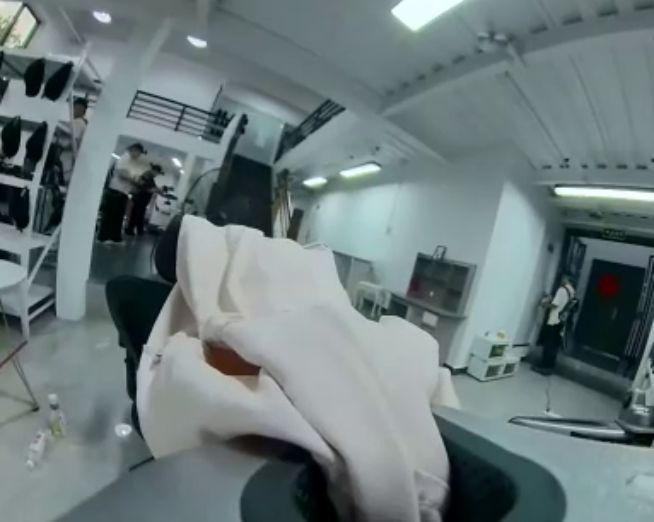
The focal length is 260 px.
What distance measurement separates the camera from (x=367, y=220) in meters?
4.710

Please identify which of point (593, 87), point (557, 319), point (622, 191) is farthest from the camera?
point (557, 319)

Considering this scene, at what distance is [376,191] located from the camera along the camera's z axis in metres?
4.641

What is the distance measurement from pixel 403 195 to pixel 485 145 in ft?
4.939

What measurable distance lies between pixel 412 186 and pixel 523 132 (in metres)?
1.867

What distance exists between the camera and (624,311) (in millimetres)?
3534

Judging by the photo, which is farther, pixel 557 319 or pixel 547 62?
pixel 557 319

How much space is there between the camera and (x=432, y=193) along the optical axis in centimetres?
339.5

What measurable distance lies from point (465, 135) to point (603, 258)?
5.710 metres

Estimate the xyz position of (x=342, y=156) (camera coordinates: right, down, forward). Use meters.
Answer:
(0.240, -2.050, 4.891)

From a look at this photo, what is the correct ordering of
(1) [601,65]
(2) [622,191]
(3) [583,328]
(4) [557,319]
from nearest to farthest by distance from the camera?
(1) [601,65] → (2) [622,191] → (4) [557,319] → (3) [583,328]

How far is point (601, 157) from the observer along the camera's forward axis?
171.1 cm

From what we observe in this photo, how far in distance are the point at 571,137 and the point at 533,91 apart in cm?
79.7

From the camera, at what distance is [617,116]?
1.155 meters

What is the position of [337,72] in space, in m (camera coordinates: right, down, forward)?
(0.011, -2.006, 2.449)

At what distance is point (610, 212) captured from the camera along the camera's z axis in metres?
2.548

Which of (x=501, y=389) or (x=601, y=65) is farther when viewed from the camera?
(x=501, y=389)

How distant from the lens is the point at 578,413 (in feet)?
5.370

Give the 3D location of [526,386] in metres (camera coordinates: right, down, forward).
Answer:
(2.409, 1.609, 2.358)

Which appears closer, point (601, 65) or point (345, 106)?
point (601, 65)

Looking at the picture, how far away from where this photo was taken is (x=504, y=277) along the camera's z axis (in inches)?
107.24

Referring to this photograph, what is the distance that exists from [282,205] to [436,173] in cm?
329.1

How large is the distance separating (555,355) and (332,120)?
5.361 meters
